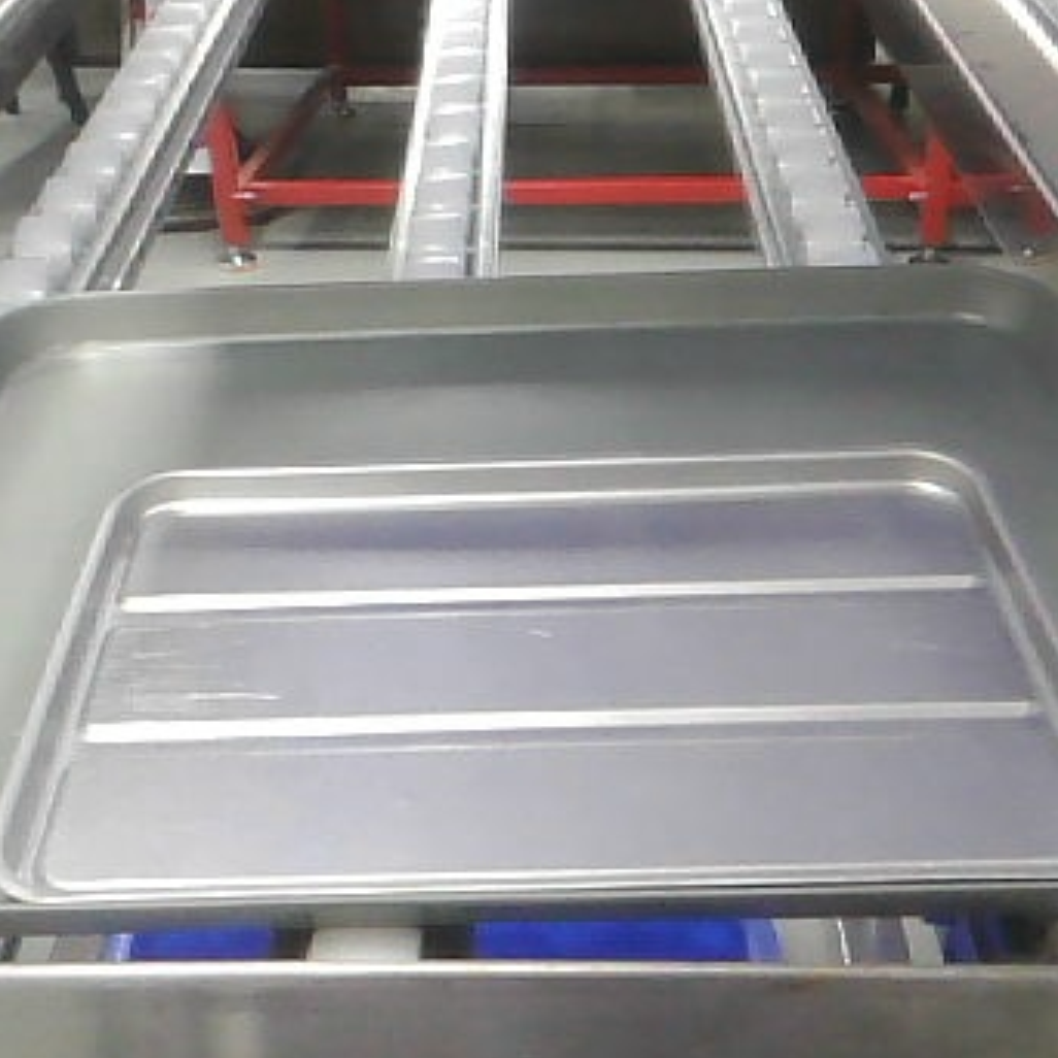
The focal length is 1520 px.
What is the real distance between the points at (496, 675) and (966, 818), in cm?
10.9
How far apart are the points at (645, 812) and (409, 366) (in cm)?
20.4
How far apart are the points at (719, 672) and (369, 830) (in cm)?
9.2
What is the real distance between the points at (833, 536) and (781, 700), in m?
0.07
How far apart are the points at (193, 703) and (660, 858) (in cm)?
11.4
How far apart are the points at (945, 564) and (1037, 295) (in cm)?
13.5
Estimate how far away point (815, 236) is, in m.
0.57
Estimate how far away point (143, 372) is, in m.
0.49
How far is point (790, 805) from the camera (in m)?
0.32
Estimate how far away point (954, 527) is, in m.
0.40
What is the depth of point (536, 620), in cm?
37.5
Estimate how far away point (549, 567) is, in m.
0.39
